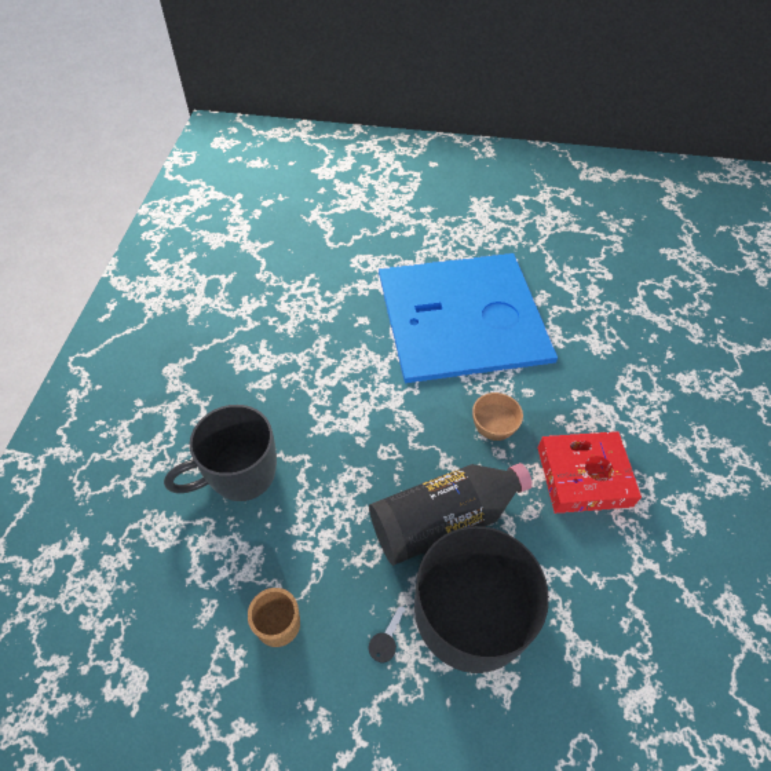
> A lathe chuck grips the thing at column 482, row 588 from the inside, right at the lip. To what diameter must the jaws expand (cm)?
11.9
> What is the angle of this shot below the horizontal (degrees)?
55
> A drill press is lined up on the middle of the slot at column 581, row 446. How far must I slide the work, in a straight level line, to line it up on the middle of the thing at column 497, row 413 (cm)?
10.2
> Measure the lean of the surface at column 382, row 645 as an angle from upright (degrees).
90
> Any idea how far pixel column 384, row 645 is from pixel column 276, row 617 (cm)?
11.2
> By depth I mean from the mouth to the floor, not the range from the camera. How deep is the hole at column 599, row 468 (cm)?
1.7
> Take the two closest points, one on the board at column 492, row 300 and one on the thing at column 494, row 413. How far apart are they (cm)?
4.8
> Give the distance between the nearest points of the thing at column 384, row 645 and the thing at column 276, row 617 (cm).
7.1
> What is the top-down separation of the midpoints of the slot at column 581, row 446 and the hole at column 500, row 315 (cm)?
22.4
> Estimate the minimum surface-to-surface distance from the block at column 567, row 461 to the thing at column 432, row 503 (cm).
2.9
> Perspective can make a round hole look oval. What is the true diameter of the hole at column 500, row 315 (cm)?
5.2
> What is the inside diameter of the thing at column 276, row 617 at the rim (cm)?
4.1
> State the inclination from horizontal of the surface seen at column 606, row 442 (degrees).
0
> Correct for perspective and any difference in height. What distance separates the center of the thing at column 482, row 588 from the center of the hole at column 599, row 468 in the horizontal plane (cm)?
21.3
